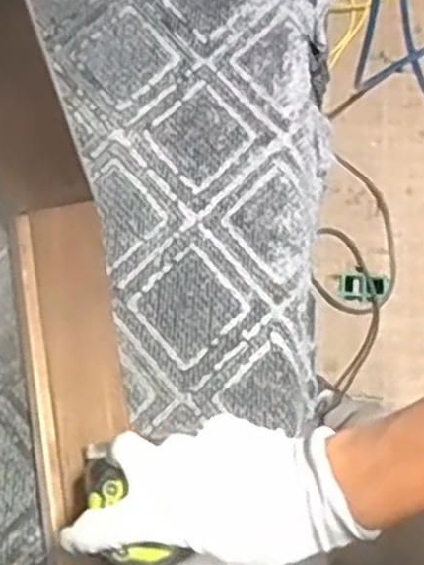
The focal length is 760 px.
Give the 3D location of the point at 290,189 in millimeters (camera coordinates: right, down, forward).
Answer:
(72, -86, 703)

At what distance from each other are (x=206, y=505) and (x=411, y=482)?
129 millimetres

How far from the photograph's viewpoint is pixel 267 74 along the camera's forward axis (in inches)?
28.66

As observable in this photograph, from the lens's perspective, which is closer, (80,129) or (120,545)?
(120,545)

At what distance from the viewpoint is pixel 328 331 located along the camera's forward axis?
4.754 feet

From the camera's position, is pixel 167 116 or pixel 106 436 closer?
pixel 106 436

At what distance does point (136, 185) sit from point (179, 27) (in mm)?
173

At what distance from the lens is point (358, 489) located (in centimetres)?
42.5

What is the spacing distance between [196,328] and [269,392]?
83 millimetres

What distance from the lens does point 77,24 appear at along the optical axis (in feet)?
2.434

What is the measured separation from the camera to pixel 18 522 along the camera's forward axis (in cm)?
62.2

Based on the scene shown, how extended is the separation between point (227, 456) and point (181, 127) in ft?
1.124

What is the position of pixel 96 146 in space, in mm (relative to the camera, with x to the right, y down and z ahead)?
(-109, -128, 707)

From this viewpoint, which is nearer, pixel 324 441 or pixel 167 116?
pixel 324 441

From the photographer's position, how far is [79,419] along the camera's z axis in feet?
2.068

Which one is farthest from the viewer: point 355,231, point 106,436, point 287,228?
point 355,231

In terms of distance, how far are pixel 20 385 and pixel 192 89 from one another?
31.9 centimetres

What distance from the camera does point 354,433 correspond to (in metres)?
0.442

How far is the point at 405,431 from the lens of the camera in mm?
426

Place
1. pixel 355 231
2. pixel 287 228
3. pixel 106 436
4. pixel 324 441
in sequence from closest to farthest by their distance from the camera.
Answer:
pixel 324 441 → pixel 106 436 → pixel 287 228 → pixel 355 231

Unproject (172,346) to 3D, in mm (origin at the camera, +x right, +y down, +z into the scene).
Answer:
(-35, 55, 659)

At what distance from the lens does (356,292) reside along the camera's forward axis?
4.824 feet

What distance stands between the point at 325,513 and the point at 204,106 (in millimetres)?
417
